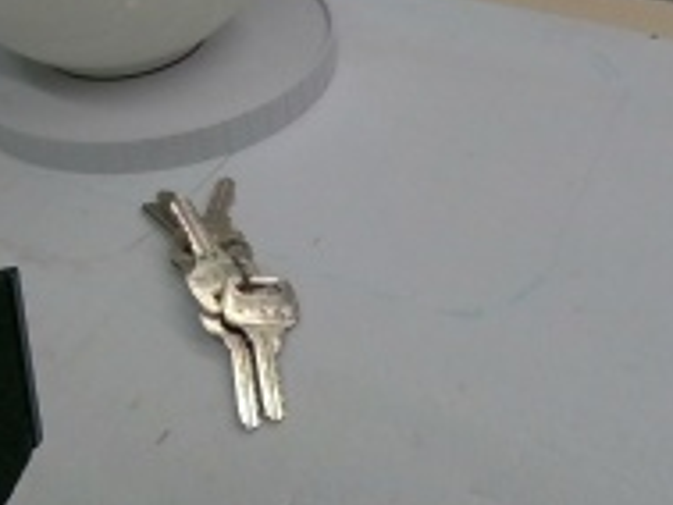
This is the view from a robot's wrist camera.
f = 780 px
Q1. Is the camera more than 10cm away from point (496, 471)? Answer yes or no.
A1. Yes

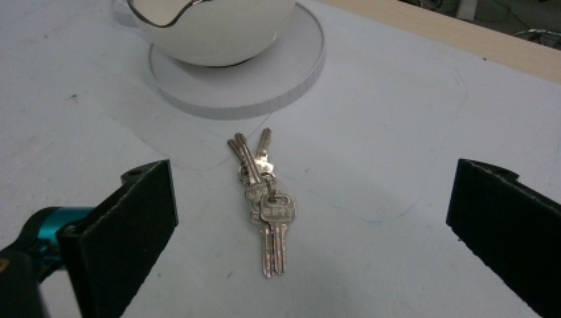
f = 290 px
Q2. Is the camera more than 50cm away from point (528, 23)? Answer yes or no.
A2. Yes

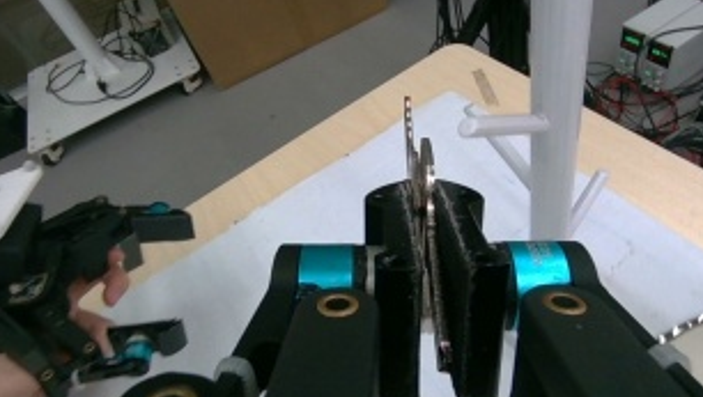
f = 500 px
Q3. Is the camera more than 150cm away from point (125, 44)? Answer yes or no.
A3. Yes

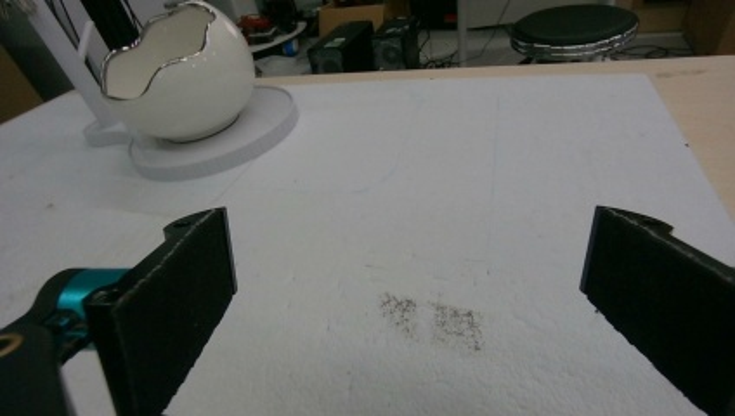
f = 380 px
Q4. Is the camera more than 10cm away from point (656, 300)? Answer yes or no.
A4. No

